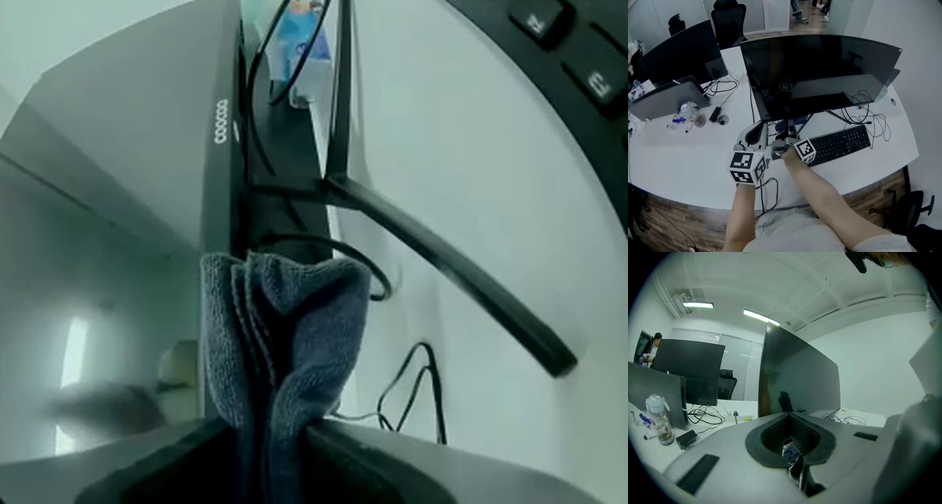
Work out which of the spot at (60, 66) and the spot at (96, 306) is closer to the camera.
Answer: the spot at (60, 66)
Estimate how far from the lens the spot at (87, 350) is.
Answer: 7.2 ft
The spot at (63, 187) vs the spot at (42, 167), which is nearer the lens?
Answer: the spot at (42, 167)
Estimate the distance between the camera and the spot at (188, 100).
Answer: 5.3 ft
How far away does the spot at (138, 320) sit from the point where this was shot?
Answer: 8.1 ft
